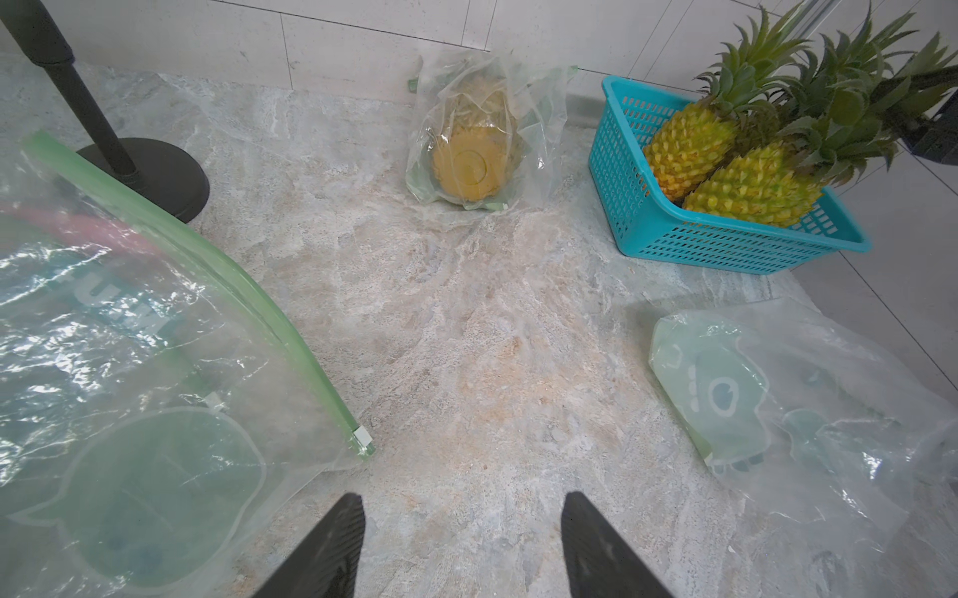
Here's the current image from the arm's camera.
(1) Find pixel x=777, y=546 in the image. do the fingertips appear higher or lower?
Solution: The fingertips are higher in the image.
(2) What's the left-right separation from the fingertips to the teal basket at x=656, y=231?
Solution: 9 in right to line up with the teal basket at x=656, y=231.
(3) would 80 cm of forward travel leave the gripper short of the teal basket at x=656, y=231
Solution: No.
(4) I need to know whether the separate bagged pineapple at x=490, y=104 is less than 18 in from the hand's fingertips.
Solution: Yes.
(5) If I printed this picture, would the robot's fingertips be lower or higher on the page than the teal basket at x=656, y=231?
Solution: In the picture, the robot's fingertips appear lower than the teal basket at x=656, y=231.
